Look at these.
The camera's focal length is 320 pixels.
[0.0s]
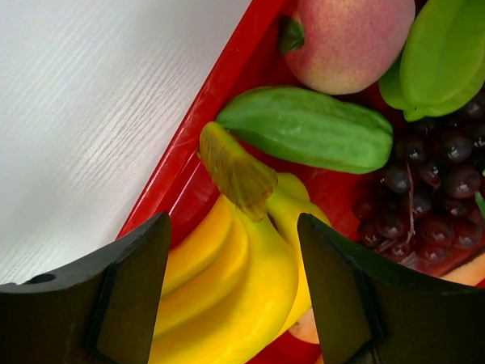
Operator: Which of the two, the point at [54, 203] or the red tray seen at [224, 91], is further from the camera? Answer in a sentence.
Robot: Of the pair the point at [54, 203] and the red tray seen at [224, 91], the one farther out is the point at [54, 203].
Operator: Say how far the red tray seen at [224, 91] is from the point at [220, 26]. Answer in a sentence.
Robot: The distance separating the red tray seen at [224, 91] and the point at [220, 26] is roughly 9.0 cm.
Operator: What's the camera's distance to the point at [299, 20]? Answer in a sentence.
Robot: The depth of the point at [299, 20] is 17.5 cm.
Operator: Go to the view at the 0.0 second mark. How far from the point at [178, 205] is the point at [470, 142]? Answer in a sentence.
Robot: In the real scene, the point at [470, 142] and the point at [178, 205] are separated by 20.7 cm, point to point.
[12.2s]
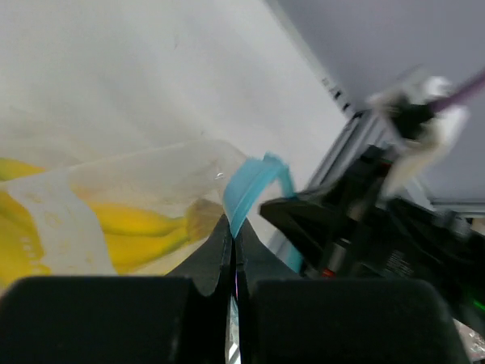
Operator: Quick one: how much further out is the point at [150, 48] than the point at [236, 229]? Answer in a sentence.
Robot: The extra depth of the point at [150, 48] over the point at [236, 229] is 27.8 cm.
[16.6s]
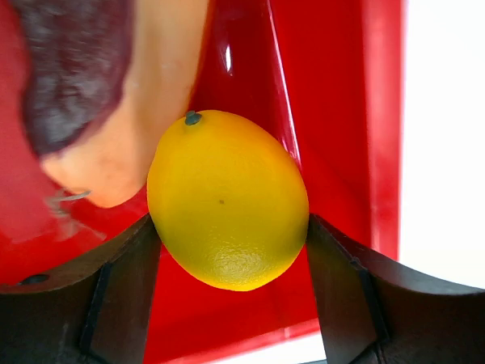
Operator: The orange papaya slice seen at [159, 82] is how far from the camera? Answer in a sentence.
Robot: The orange papaya slice seen at [159, 82] appears at a camera distance of 13.5 cm.
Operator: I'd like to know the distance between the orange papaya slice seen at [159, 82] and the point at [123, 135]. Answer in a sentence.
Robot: The distance from the orange papaya slice seen at [159, 82] to the point at [123, 135] is 2.9 cm.
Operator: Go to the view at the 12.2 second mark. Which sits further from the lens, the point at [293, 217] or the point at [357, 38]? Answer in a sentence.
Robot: Of the point at [357, 38] and the point at [293, 217], the more distant from the viewpoint is the point at [357, 38].
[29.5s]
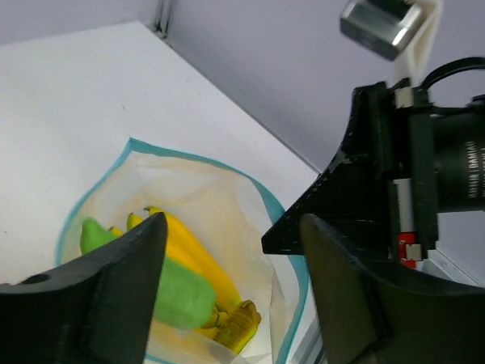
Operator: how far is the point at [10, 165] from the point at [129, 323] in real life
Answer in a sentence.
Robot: The vector from the point at [129, 323] to the point at [10, 165] has a length of 44.4 cm.
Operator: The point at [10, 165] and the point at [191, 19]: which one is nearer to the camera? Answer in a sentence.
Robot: Between the point at [10, 165] and the point at [191, 19], the lens is nearest to the point at [10, 165].
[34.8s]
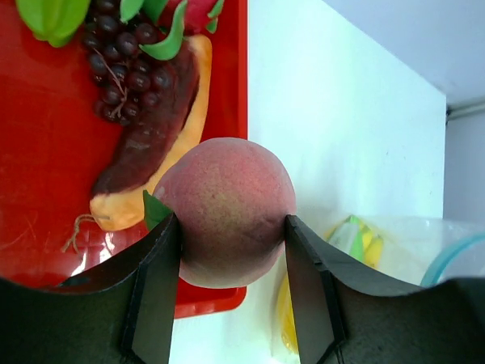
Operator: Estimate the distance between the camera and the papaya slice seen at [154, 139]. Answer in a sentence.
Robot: The camera's distance to the papaya slice seen at [154, 139] comes out to 34.3 cm.
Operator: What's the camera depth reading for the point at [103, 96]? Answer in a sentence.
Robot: The estimated depth of the point at [103, 96] from the camera is 29.8 cm.
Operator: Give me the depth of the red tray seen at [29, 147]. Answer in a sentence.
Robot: The camera sees the red tray seen at [29, 147] at a depth of 30.1 cm.
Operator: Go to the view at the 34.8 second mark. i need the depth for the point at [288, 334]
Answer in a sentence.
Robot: Looking through the camera, the point at [288, 334] is about 40.5 cm away.
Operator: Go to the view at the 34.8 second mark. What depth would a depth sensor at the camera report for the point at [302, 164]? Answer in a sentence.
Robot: The distance between the lens and the point at [302, 164] is 49.5 cm.
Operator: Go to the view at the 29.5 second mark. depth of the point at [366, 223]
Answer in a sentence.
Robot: The picture puts the point at [366, 223] at a depth of 18.7 cm.
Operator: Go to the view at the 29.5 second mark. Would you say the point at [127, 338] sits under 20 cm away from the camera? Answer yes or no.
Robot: yes
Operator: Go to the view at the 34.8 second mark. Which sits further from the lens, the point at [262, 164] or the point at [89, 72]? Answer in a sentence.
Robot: Checking the point at [89, 72] against the point at [262, 164], the farther from the camera turns out to be the point at [89, 72].
